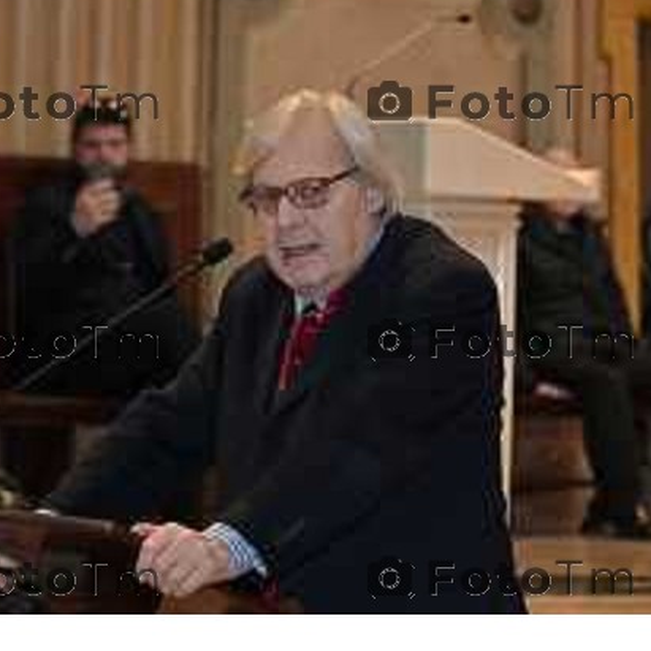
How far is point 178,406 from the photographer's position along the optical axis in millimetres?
5043

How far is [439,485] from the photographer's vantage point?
4785 millimetres

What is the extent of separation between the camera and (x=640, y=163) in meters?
17.0

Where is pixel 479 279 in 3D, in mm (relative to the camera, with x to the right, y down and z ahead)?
(186, -56, 4938)

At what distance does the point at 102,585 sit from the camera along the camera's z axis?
5.61 m

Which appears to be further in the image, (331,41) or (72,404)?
(331,41)

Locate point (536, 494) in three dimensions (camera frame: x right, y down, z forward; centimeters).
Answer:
(65, 53, 1268)

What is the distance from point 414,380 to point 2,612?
103cm

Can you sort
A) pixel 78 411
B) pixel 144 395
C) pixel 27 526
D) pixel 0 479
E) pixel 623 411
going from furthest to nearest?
pixel 623 411 > pixel 78 411 > pixel 0 479 > pixel 144 395 > pixel 27 526

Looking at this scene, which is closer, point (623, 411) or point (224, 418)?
point (224, 418)

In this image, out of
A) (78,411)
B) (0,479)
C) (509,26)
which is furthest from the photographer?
(509,26)

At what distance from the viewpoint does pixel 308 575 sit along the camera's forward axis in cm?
471

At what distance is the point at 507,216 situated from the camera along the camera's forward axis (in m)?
7.85

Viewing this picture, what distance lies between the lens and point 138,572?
426 centimetres

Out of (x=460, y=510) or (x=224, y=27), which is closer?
(x=460, y=510)

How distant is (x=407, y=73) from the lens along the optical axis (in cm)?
1452

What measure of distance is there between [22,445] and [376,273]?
5638 mm

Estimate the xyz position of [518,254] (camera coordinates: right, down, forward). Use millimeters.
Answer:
(589, -217, 12444)

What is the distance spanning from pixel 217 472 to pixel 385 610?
63cm

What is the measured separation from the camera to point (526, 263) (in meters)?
12.5

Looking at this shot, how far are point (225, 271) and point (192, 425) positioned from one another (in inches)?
305

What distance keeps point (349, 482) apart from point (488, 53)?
33.8 ft

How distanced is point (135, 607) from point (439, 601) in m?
1.17
